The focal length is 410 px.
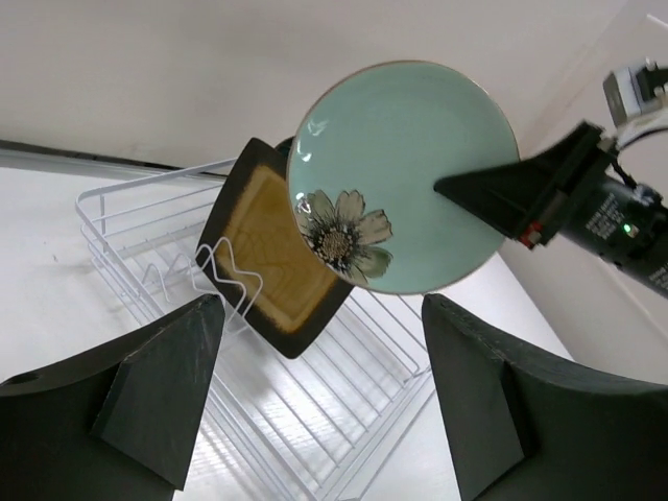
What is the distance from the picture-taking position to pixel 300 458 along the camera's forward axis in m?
0.449

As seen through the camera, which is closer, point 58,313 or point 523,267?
point 58,313

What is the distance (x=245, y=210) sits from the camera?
47.5 cm

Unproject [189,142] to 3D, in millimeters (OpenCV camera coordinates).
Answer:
(-232, -179, 639)

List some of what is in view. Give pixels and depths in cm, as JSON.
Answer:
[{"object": "square mustard-yellow plate", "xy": [273, 251], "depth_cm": 46.9}]

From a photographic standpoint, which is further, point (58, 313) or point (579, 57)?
point (579, 57)

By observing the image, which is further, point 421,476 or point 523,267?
point 523,267

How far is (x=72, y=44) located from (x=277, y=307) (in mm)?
399

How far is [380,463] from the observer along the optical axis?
0.487 m

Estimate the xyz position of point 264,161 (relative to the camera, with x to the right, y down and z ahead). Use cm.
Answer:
(-7.9, -10.4, 44.4)

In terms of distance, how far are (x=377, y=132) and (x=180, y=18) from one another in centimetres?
33.7

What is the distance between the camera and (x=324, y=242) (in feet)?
1.184

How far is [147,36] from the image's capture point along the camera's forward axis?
50.5cm

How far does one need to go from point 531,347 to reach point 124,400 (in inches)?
3.48

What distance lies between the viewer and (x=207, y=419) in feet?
1.422

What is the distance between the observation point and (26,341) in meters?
0.403

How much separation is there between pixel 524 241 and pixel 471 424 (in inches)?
9.89

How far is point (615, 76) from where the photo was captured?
302 millimetres
